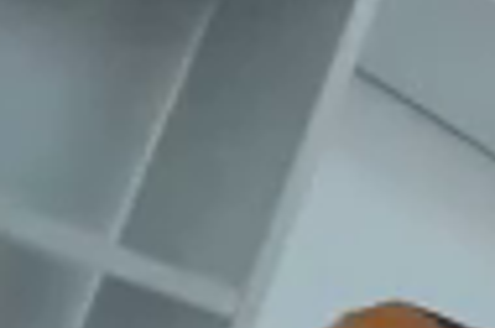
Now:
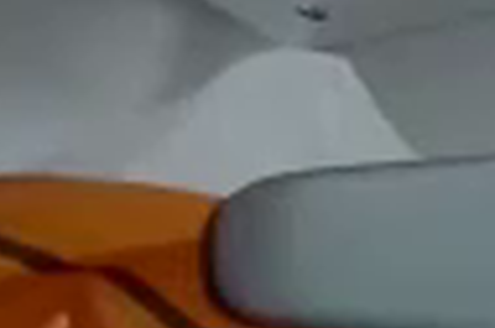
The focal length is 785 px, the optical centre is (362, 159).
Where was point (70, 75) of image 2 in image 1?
out of view
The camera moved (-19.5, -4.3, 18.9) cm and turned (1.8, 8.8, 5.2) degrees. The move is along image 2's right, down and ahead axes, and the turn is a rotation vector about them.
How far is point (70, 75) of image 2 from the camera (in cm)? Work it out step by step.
In image 1: out of view, so can't triangulate
Depth: about 36.1 cm
